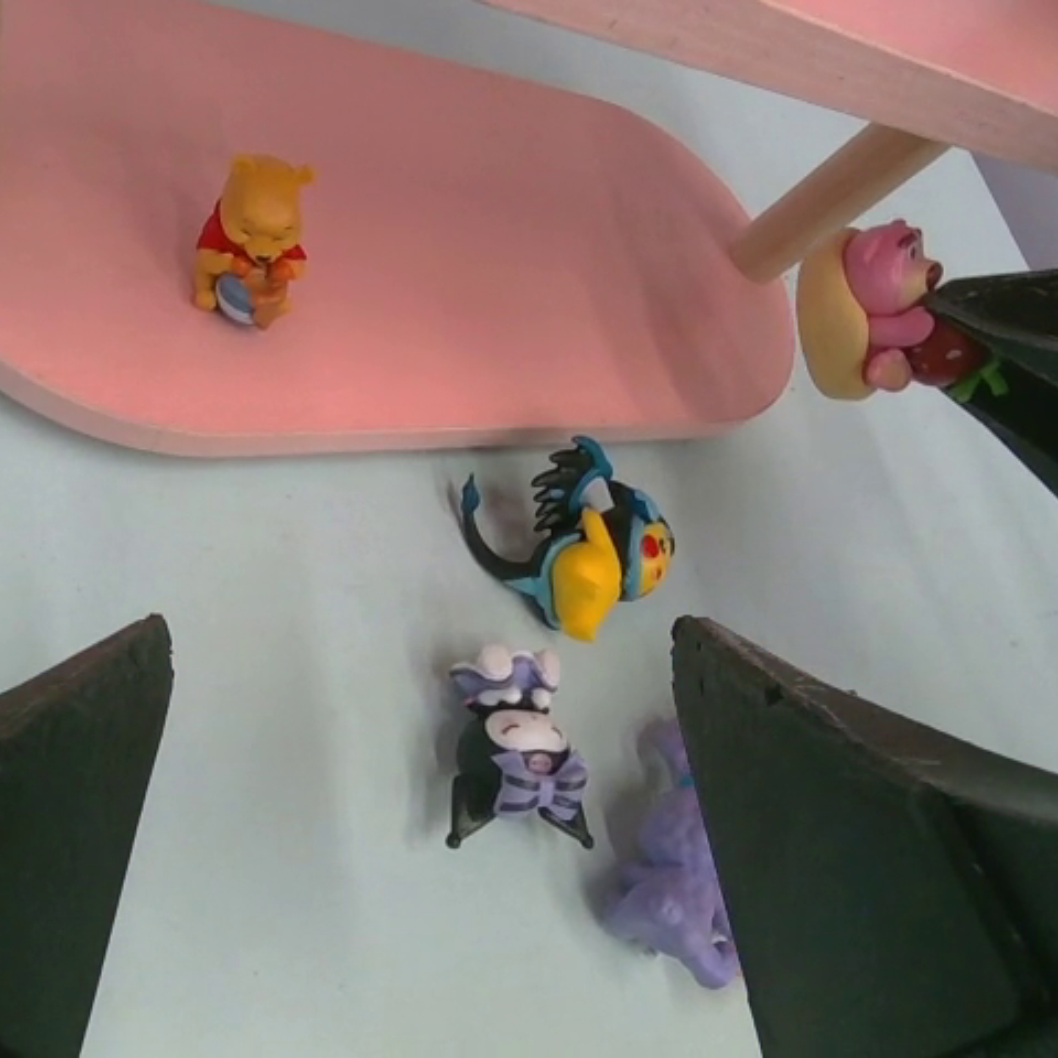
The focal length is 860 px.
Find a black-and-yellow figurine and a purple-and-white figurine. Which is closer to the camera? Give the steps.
Black-and-yellow figurine: at (602, 556), depth ≈ 30.0 cm
Purple-and-white figurine: at (519, 765), depth ≈ 25.7 cm
Depths: 25.7 < 30.0
Closer: purple-and-white figurine
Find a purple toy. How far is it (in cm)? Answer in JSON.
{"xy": [671, 909], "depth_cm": 26.1}
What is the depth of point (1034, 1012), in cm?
6.5
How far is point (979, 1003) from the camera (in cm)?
6.9
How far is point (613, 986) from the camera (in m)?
0.279
